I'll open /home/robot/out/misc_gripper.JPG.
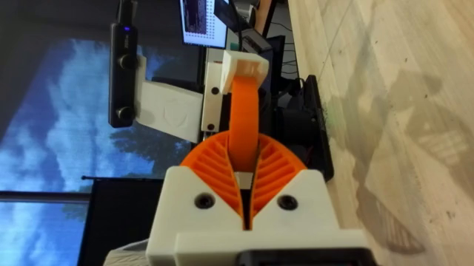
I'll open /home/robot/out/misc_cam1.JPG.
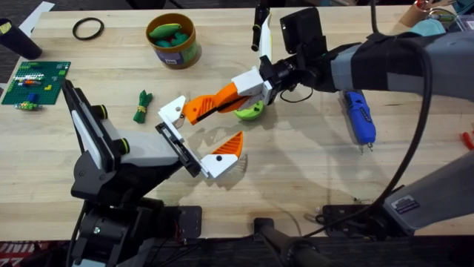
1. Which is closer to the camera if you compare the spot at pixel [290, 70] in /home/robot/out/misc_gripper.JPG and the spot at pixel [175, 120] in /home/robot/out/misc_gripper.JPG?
the spot at pixel [175, 120] in /home/robot/out/misc_gripper.JPG
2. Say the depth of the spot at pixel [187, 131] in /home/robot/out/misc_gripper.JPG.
approximately 28.1 cm
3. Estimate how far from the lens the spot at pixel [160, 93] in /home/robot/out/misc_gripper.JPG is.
approximately 27.0 cm
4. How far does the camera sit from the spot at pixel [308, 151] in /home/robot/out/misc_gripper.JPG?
approximately 45.2 cm
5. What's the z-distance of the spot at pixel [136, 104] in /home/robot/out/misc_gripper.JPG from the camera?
approximately 26.4 cm
